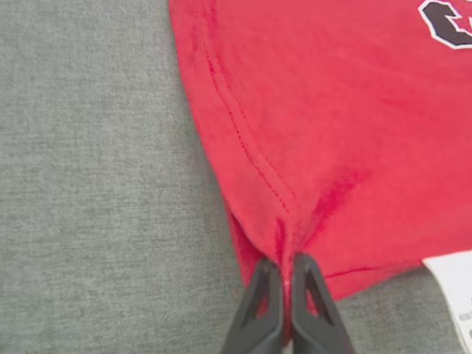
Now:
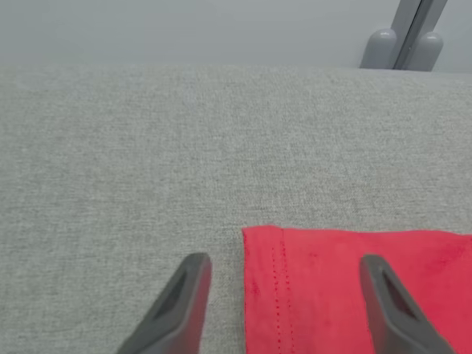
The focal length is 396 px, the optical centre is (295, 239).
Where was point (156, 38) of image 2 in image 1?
out of view
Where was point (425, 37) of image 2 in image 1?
out of view
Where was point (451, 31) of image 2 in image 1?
out of view
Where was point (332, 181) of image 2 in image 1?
out of view
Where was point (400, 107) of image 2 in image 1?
out of view
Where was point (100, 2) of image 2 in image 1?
out of view
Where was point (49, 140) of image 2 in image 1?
out of view
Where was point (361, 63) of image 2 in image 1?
out of view
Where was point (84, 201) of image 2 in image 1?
out of view
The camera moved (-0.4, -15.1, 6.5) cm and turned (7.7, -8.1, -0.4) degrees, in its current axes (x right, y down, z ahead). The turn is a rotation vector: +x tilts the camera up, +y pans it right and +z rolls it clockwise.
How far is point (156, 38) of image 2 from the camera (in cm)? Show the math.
Match in image 1: out of view, so can't triangulate
Estimated depth ≈ 50.3 cm
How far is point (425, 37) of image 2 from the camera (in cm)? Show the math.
Match in image 1: out of view, so can't triangulate
Estimated depth ≈ 54.5 cm
